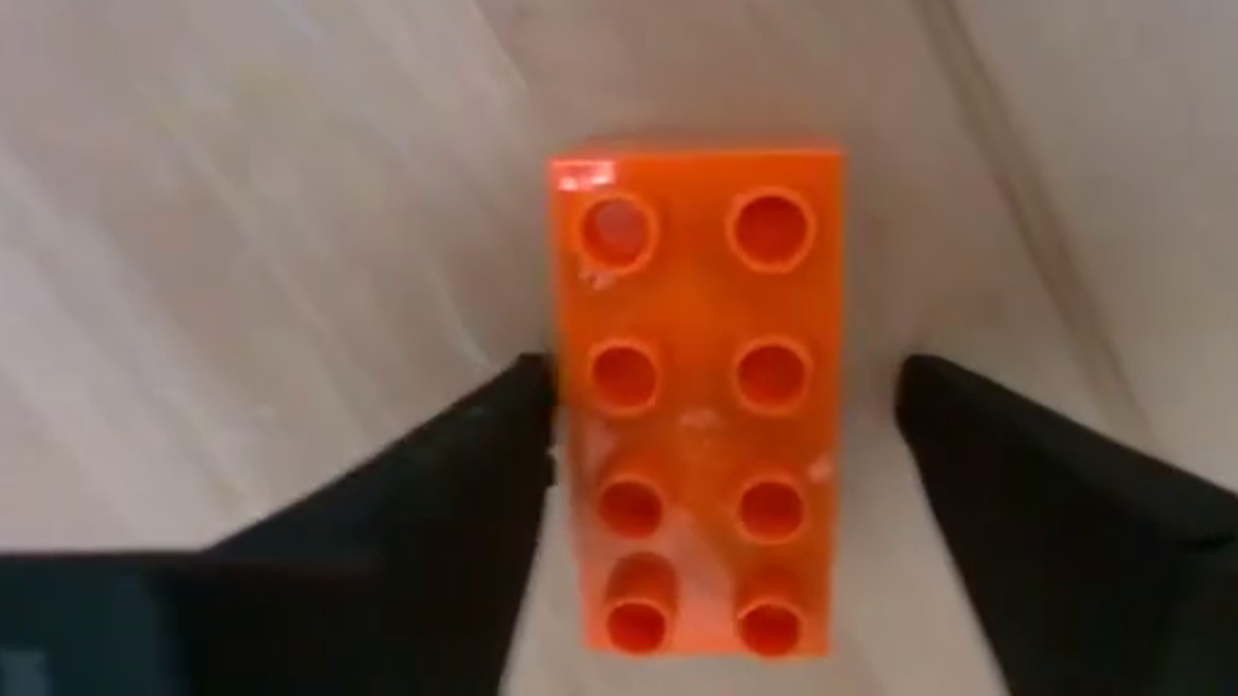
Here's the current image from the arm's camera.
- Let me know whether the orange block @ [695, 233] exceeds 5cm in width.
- No.
